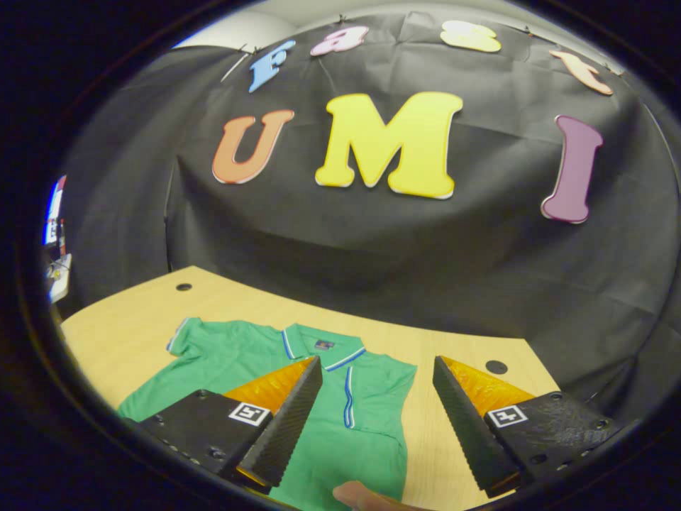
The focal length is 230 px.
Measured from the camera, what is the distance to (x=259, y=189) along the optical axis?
0.636 metres

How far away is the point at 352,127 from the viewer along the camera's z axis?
504 millimetres

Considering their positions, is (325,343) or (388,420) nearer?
(388,420)

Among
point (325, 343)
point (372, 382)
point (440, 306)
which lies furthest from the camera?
point (440, 306)

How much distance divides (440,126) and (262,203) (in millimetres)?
537

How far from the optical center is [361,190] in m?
0.526

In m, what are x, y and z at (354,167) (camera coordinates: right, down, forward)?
(0.027, -0.246, 0.523)

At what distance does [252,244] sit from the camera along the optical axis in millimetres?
689

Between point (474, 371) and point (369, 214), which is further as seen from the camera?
point (369, 214)

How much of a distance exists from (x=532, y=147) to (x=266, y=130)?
75.5cm

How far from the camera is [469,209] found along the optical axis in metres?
0.421

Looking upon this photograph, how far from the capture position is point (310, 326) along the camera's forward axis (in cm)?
50.8

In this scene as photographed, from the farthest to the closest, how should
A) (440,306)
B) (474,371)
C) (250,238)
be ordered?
(250,238) → (440,306) → (474,371)

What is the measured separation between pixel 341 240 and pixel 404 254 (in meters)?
0.163

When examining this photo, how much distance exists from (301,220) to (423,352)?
48.0 centimetres

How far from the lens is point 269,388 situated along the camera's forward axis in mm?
97

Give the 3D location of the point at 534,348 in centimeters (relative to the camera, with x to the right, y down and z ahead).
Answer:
(52.2, 29.8, 40.1)

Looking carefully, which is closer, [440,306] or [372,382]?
[372,382]

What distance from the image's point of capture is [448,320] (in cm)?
52.4

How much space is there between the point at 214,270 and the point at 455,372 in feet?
2.941

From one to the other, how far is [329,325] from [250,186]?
51.7cm

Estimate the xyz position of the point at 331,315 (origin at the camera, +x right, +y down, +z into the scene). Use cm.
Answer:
(-2.7, 17.7, 57.5)

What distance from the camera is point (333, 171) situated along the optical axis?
0.547m
